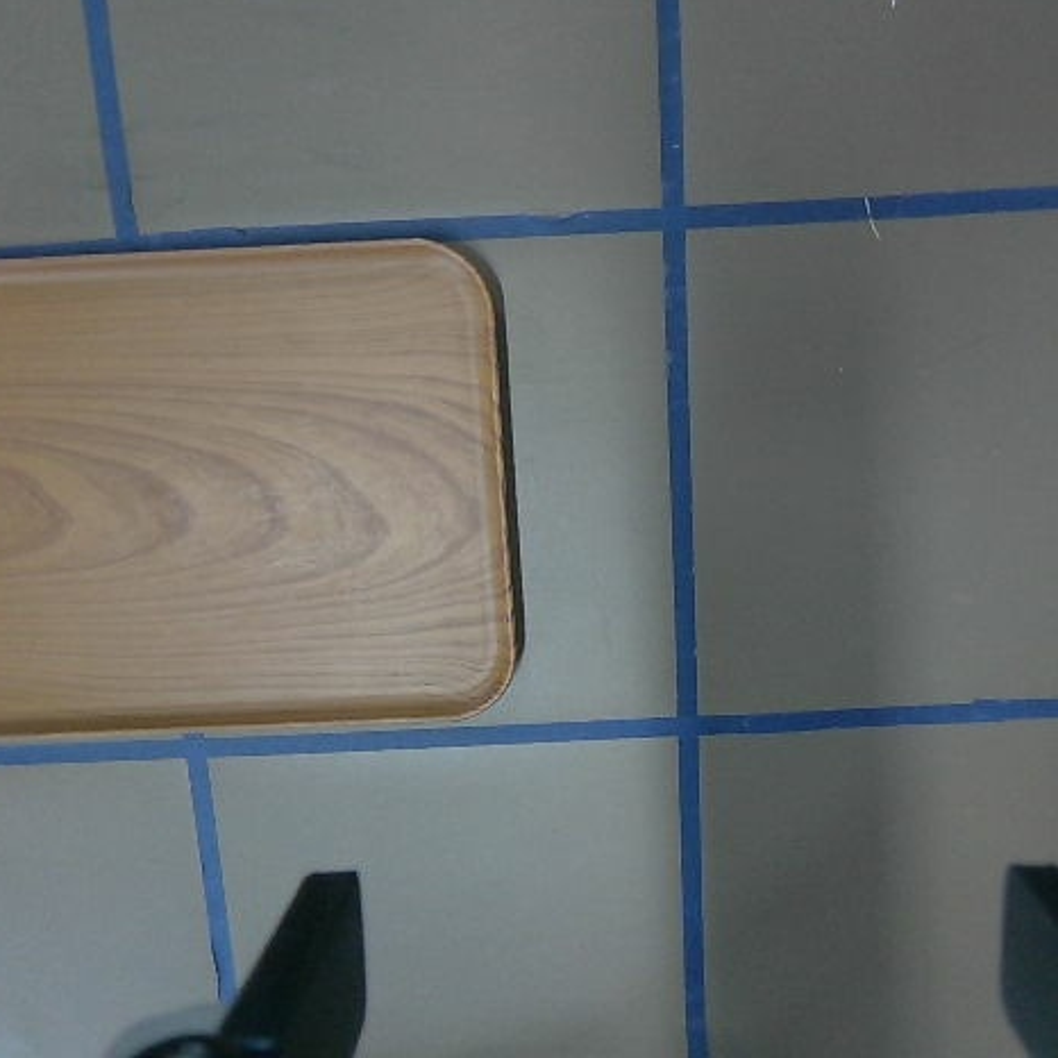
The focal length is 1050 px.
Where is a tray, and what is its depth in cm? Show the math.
Location: (182, 489)
Edge pixels: (171, 252), (194, 724)
Span in the image = sqrt((194 - 171)**2 + (724 - 252)**2) = 473 px
True span ~ 22.3 cm
Depth = focal length * true span / span in the image = 1050 * 22.3 / 473 = 49.5 cm
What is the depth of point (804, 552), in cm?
49.3
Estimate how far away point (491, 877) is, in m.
0.529
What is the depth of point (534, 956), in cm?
53.9
